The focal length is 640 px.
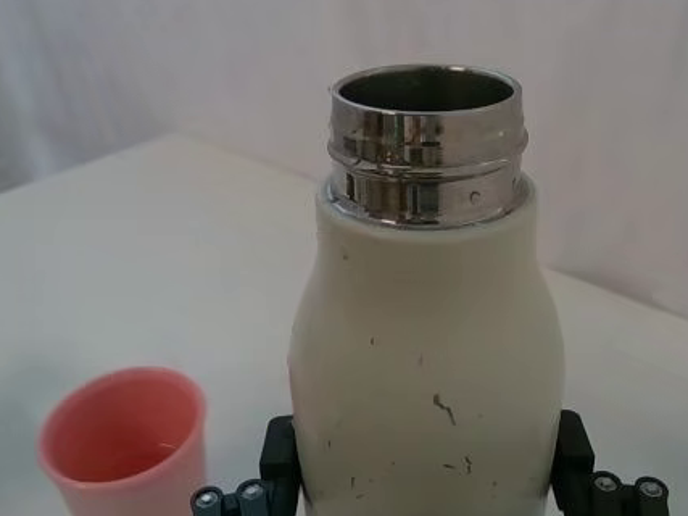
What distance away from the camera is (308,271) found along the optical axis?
53.1 centimetres

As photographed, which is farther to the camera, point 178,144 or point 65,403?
point 178,144

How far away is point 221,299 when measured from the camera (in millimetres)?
501

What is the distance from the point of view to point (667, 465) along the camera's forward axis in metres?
0.350

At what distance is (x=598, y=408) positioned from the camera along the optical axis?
1.278 feet

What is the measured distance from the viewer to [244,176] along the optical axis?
68.9cm

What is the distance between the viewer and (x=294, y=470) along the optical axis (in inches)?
6.25

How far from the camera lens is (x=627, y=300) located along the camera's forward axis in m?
0.481

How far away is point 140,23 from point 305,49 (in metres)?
0.243

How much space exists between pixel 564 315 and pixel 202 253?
30.4 cm

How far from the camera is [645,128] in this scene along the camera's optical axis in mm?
413

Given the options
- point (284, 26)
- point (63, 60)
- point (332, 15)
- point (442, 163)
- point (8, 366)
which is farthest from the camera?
point (63, 60)

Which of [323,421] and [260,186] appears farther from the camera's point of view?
[260,186]

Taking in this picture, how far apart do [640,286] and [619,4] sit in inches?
8.29

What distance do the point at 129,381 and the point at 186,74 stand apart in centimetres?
48.0

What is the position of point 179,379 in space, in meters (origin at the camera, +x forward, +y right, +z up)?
(0.305, -0.076, -0.056)

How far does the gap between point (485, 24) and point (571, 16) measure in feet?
0.216

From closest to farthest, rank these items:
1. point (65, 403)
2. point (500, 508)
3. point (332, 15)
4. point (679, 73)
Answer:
point (500, 508), point (65, 403), point (679, 73), point (332, 15)

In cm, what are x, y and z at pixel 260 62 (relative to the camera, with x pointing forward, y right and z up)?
(62.3, -8.1, 19.2)

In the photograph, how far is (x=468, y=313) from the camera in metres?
0.123

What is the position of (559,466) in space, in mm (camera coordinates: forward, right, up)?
(152, 52, -51)

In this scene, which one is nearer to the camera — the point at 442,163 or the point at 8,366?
the point at 442,163

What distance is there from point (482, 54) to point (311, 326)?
0.386m
